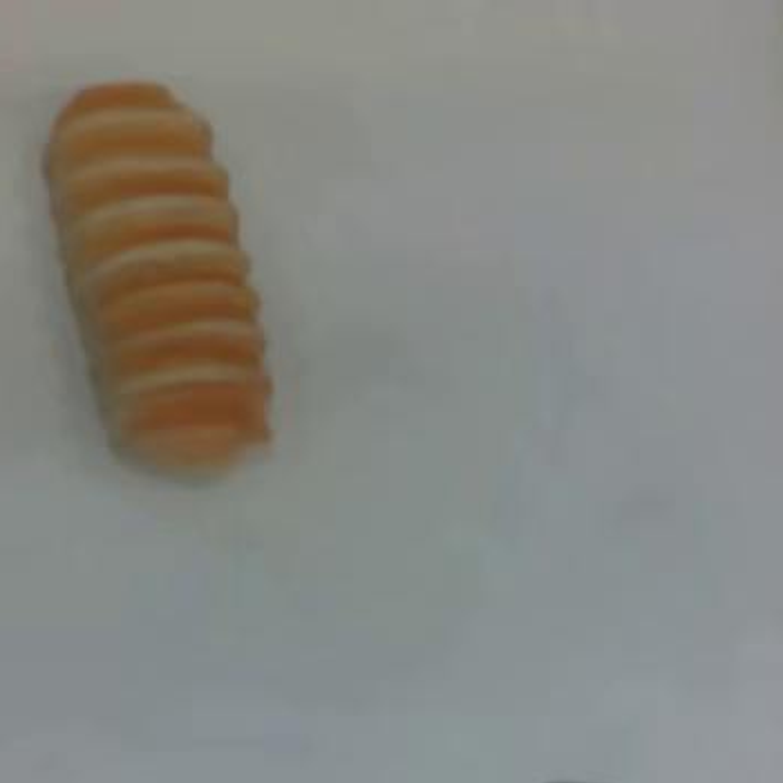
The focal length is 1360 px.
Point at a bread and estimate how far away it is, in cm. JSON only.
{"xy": [157, 274], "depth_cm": 46.2}
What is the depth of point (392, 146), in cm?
53.1
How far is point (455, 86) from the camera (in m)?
0.541
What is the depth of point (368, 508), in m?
0.486
